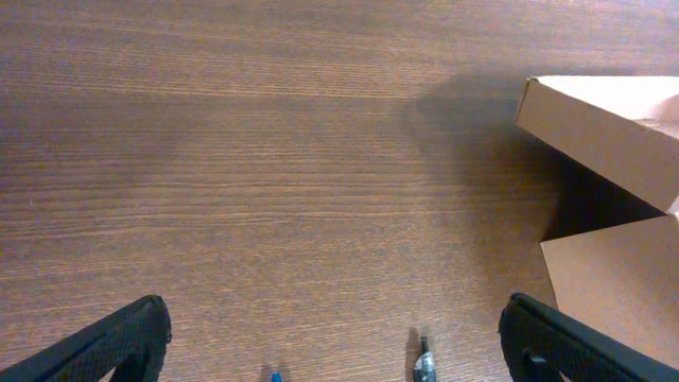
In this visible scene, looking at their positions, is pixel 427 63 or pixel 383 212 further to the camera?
pixel 427 63

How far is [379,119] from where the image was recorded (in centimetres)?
29.1

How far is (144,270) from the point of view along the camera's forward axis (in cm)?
22.4

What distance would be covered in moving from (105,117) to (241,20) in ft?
0.447

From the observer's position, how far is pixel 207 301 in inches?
8.84

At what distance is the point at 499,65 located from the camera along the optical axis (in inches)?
13.20

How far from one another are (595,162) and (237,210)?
244 millimetres

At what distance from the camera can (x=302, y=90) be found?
0.287m

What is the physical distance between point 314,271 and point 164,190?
0.393ft

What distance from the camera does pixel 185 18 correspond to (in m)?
0.289

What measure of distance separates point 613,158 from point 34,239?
369mm

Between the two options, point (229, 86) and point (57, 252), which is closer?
point (57, 252)

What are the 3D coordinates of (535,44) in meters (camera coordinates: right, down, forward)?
(0.202, -0.153, 0.354)

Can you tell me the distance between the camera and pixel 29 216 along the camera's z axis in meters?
0.221

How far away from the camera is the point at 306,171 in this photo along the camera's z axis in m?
0.265

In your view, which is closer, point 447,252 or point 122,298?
point 122,298

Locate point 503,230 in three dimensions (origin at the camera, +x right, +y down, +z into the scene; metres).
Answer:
(0.133, 0.032, 0.280)

